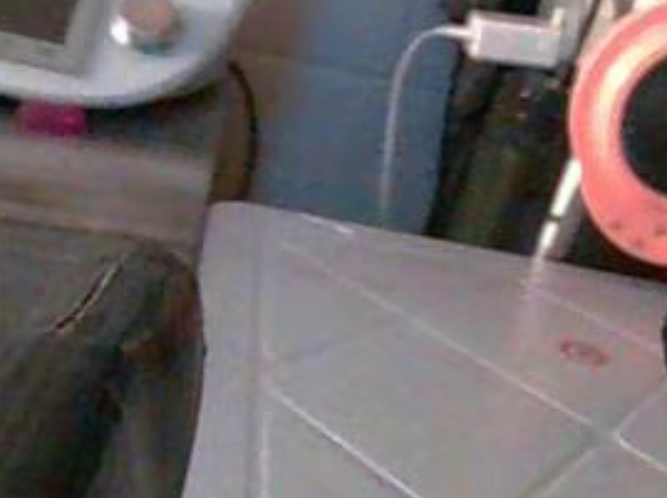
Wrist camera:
Input: Please compare the surface at column 194, row 313 and the surface at column 45, row 390 and say which is nearer to the camera.
Output: surface at column 45, row 390
Input: Please compare the surface at column 21, row 476 and the surface at column 487, row 372 and say which is nearer to the camera.
Output: surface at column 21, row 476
Input: The surface at column 21, row 476 is how far from the surface at column 157, row 380? In millimetres, please. Digits only.
Output: 20
Input: Is the separation between the surface at column 157, row 380 and the camera under 100 mm? Answer yes or no.
Output: Yes
Input: Tell me the distance from the viewpoint to the surface at column 107, row 350. In millimetres, please. Digits only.
Output: 75
